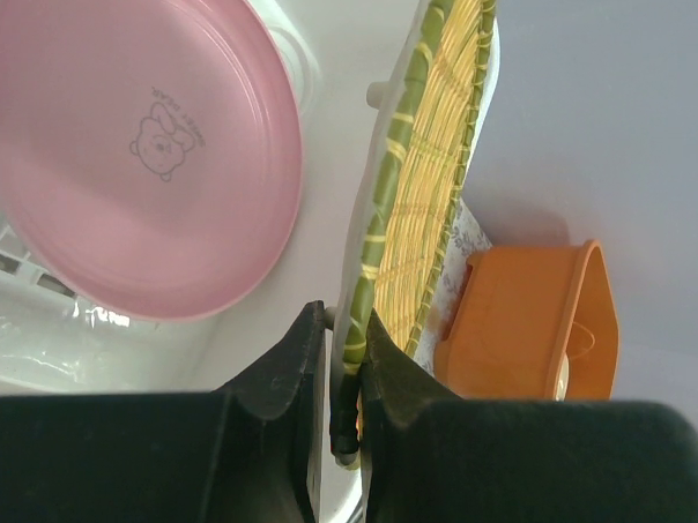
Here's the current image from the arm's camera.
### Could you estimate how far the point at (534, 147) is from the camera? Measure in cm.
Roughly 52.5 cm.

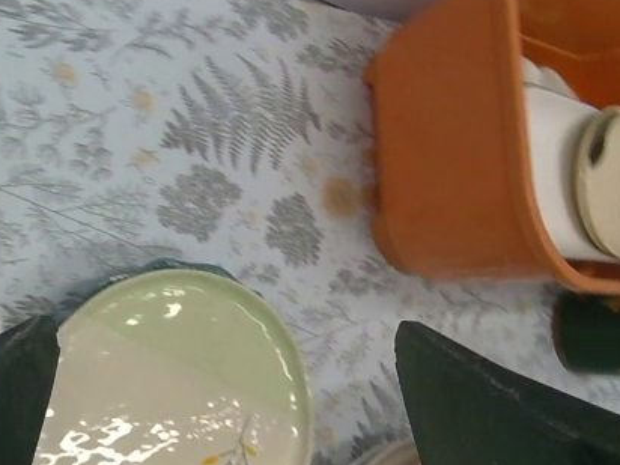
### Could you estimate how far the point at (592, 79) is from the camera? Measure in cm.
Roughly 70.0 cm.

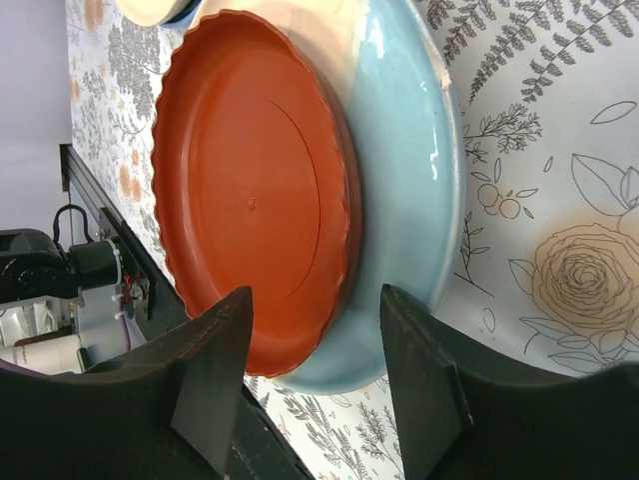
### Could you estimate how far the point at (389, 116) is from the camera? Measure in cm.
Roughly 13.9 cm.

